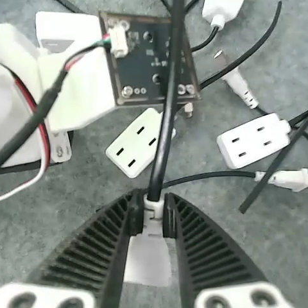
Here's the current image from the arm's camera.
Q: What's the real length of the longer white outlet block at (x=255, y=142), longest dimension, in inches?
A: 2.2
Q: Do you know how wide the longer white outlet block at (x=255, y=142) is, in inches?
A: 1.2
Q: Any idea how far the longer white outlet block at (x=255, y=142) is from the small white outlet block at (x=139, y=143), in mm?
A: 88
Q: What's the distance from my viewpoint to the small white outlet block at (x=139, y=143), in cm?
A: 21.1
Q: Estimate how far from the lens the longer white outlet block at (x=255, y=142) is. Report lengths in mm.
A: 220
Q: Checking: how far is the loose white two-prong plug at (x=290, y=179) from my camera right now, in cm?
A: 22.3
